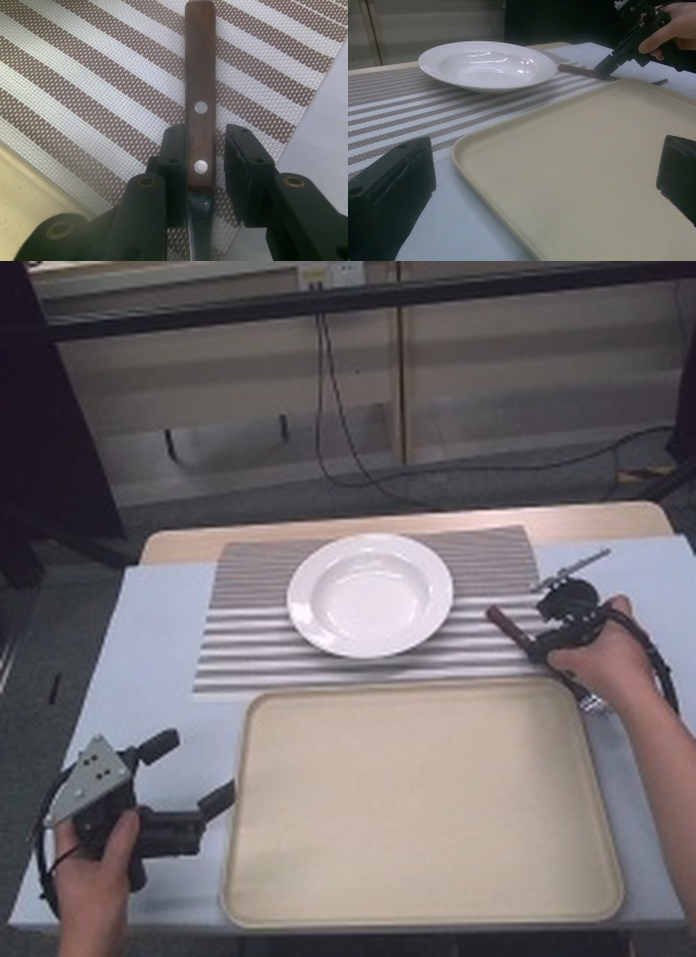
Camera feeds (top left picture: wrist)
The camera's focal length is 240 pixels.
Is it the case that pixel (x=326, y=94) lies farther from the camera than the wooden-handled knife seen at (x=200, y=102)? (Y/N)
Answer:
Y
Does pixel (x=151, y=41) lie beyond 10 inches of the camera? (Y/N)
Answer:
N
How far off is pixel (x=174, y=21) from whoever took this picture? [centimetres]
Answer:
about 13.2 centimetres
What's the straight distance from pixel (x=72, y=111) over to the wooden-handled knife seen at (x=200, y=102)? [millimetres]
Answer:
about 68 millimetres
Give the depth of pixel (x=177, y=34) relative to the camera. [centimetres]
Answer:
about 13.0 centimetres
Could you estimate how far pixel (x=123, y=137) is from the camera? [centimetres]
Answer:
about 11.6 centimetres
